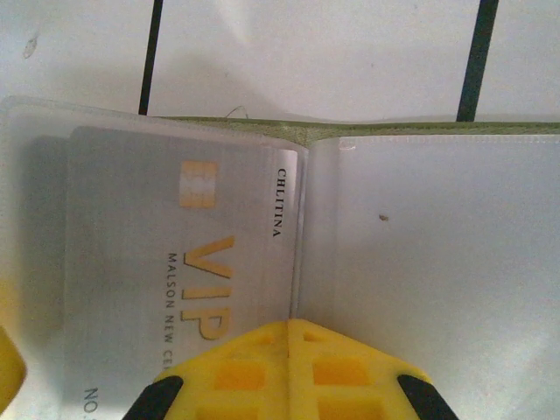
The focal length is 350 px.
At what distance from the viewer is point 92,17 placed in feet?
0.41

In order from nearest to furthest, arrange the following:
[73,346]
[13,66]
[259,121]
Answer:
[73,346], [259,121], [13,66]

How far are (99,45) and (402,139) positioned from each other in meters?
0.11

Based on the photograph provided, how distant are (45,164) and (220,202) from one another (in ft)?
0.11

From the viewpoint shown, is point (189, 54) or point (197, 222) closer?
point (197, 222)

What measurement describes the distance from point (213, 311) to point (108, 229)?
31 mm

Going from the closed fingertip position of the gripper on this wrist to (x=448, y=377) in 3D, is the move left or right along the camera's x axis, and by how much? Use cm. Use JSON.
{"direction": "right", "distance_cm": 3.6}

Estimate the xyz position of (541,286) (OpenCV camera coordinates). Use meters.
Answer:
(0.053, 0.015, 0.070)

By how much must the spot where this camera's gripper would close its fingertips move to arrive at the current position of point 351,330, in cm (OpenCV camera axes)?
(1.6, -0.5, -0.7)

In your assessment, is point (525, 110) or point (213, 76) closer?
point (525, 110)

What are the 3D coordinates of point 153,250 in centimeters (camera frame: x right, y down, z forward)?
(-2.7, 0.8, 7.4)

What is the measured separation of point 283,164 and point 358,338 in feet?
0.15

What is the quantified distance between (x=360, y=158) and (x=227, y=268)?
41mm

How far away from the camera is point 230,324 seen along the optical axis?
8.5 cm

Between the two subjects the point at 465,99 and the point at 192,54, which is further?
the point at 192,54

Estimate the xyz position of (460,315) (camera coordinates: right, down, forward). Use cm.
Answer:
(4.0, 2.2, 7.5)

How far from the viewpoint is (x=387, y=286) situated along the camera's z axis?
0.08 meters

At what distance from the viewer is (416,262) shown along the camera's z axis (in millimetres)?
78

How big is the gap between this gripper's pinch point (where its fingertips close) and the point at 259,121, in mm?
63

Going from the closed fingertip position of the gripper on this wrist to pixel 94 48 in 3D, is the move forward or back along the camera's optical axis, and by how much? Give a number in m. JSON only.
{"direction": "forward", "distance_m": 0.033}

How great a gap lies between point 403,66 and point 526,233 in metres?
0.05

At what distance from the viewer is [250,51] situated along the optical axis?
0.340 feet

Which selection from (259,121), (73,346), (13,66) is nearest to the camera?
(73,346)

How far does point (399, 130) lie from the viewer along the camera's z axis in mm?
88

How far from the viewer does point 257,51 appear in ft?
0.34

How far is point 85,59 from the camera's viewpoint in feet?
0.42

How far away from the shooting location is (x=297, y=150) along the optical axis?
0.290 ft
